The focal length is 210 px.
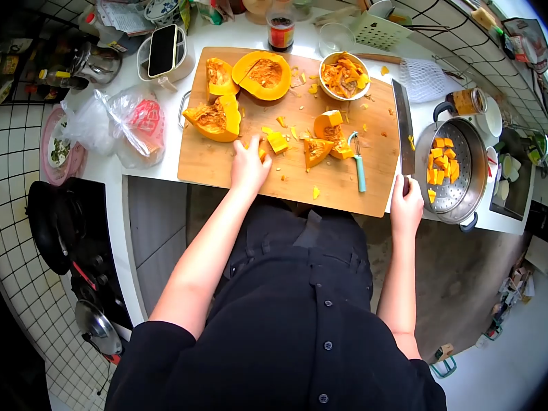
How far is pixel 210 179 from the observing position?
506 mm

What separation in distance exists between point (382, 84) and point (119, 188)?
80.9cm

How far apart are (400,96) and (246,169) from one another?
359mm

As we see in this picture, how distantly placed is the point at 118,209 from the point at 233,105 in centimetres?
49.2

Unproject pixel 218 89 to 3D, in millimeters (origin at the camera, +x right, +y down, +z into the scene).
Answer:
(-116, -242, 383)

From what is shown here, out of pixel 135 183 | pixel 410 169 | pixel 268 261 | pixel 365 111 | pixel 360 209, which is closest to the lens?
pixel 268 261

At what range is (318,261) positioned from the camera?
0.32 meters

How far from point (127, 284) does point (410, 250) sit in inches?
34.75

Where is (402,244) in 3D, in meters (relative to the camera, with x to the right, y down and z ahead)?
(0.233, 0.072, 0.327)

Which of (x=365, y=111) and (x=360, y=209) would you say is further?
(x=360, y=209)

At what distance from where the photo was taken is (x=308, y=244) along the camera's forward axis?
0.35m

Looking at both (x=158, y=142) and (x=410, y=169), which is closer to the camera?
(x=410, y=169)

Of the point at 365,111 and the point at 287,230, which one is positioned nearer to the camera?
the point at 287,230

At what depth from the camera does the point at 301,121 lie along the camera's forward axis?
0.47m

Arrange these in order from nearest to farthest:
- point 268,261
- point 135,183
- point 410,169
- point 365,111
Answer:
point 268,261, point 410,169, point 365,111, point 135,183

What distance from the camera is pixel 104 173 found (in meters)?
0.51

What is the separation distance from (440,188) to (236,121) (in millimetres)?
635

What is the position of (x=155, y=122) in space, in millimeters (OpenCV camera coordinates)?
(-284, -198, 421)

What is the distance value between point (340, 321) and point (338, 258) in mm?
177

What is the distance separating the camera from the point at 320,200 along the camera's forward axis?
20.38 inches

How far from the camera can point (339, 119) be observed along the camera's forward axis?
0.39 metres

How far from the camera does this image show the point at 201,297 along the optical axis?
29.8 cm

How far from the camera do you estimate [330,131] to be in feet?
1.37
